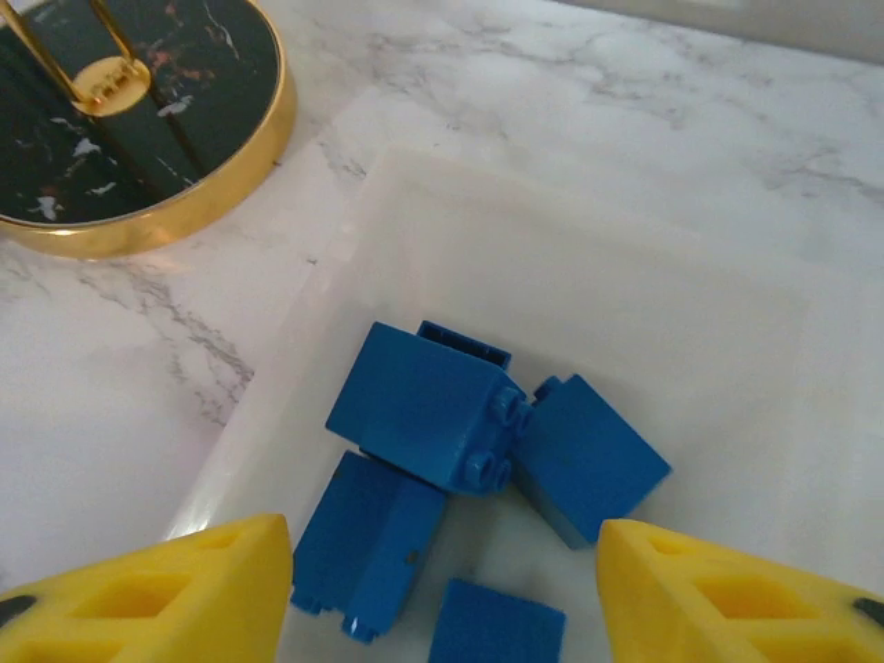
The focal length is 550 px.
Prompt: If a plate must go to the left of both the small blue brick at x=584, y=468 and the blue lego at x=361, y=551 in the image, which one must it go beside, the blue lego at x=361, y=551 or the small blue brick at x=584, y=468?
Response: the blue lego

Prompt: If the camera image were flipped horizontally, on which side of the small blue brick at x=584, y=468 would the blue lego at x=361, y=551 appear, right or left?
Response: right

